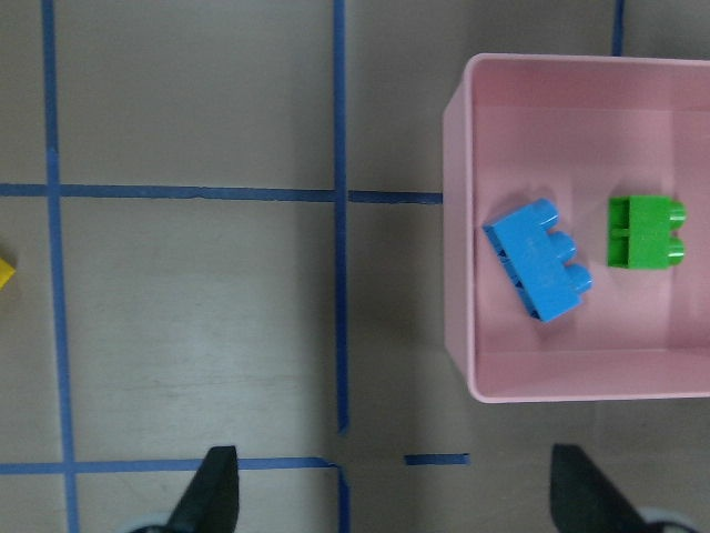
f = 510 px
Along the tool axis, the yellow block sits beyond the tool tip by 27.0 cm.
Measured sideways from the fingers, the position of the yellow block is 30.8 cm to the left.
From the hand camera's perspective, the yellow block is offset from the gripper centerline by 2.4 cm up.
